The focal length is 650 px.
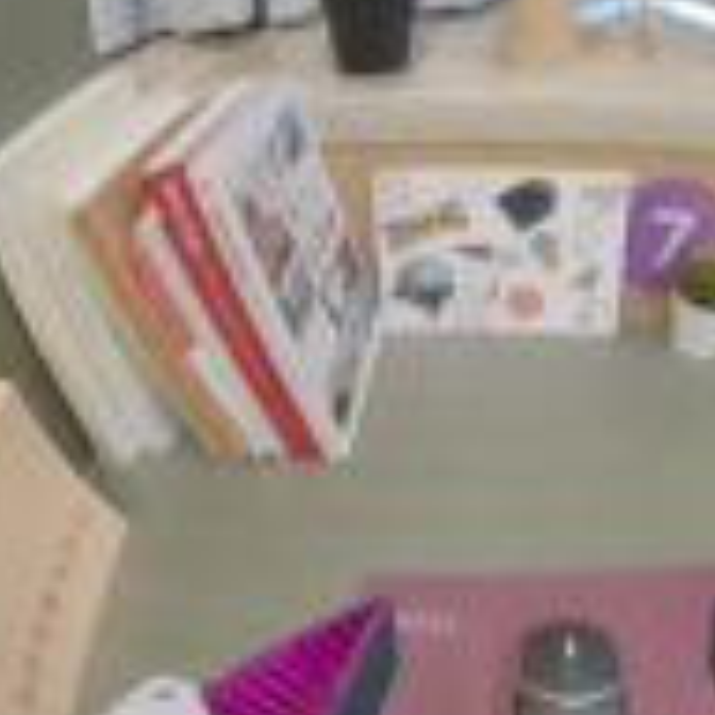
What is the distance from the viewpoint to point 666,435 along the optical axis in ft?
1.52

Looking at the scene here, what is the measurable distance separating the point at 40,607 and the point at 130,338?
0.20 m

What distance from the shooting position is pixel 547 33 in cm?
47.9

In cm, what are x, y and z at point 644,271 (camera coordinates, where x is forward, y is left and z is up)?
(54.0, -25.3, 7.8)

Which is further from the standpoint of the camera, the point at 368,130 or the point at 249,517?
the point at 368,130

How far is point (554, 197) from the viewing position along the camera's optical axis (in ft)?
1.67

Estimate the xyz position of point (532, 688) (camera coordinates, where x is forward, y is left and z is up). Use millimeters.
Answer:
(310, -84, -179)

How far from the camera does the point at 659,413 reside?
1.578 feet

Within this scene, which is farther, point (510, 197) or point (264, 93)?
point (510, 197)

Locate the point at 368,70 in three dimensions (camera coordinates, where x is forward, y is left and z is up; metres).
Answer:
(0.529, 0.002, 0.246)

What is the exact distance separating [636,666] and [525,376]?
10.54 inches

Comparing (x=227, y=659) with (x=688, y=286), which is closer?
(x=227, y=659)

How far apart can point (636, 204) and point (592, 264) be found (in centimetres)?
6.6

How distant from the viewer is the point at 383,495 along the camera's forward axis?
0.47 m

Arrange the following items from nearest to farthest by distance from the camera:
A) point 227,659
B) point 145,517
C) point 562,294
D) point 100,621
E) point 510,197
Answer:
point 227,659 < point 100,621 < point 145,517 < point 510,197 < point 562,294

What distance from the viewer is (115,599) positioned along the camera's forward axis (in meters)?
0.43

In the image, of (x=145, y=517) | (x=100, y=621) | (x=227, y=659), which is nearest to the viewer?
(x=227, y=659)

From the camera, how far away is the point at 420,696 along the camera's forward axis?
0.35 meters

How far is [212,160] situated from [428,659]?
0.32 m

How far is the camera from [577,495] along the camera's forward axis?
17.25 inches

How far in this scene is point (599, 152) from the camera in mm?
483

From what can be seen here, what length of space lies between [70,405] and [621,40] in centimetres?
61.7

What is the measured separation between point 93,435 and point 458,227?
355mm
